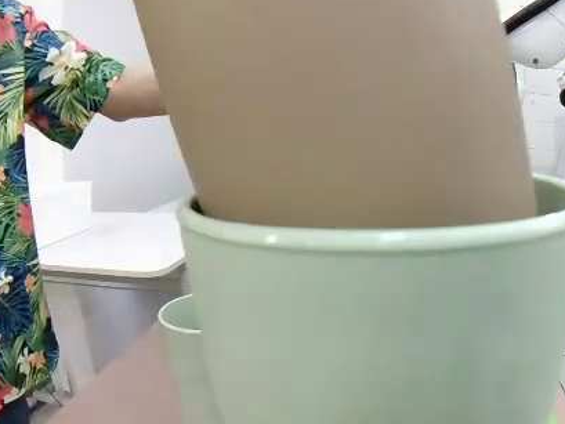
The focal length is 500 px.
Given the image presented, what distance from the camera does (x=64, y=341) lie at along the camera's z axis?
6.826 ft

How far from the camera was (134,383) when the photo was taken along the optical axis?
23.59 inches

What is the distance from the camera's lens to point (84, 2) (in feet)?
6.465

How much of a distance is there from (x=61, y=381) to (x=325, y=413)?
8.041ft

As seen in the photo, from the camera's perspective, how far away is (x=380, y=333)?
66mm

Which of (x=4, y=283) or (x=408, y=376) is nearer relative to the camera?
(x=408, y=376)

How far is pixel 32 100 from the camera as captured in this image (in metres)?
0.715

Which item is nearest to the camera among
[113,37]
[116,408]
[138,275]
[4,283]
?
[116,408]

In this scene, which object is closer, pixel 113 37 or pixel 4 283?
pixel 4 283

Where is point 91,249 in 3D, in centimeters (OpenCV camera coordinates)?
(-51.8, 9.2, 129.2)

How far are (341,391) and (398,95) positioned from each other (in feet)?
0.142

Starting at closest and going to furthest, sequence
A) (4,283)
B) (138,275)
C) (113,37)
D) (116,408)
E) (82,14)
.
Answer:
(116,408) < (4,283) < (138,275) < (82,14) < (113,37)

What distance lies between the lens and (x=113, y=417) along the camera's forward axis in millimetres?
521

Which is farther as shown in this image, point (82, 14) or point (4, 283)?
point (82, 14)

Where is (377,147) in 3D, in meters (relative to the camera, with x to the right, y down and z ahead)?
(0.013, -0.009, 0.068)

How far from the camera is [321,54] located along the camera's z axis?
65 millimetres

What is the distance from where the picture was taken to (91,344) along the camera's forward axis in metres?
2.083

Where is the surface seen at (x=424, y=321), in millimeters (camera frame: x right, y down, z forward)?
(19, 15, 64)

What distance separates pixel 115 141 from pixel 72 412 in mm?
1930

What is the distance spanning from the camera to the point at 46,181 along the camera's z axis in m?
1.915

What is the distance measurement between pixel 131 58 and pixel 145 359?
6.824 ft

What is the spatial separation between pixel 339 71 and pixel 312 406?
4.9 cm

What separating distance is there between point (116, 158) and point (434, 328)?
2408mm
